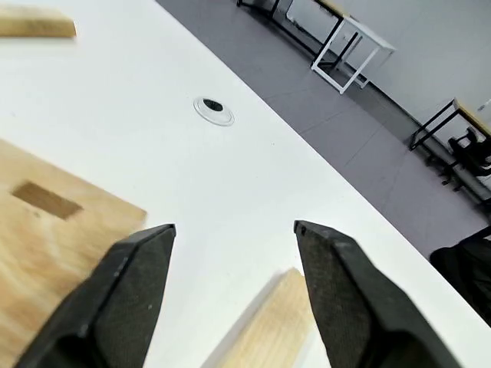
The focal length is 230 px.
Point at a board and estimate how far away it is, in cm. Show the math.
Position in the image: (270, 343)
Endpoints: (254, 315), (300, 347)
Size in pixels = sqrt((300 - 254)^2 + (347 - 315)^2) = 56 px
Physical size: about 3.7 cm
Depth = focal length * physical size / size in pixels = 230 * 3.7 / 56 = 15.2 cm
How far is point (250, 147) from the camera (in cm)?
31.7
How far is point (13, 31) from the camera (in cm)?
23.8
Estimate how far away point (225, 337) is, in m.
0.168
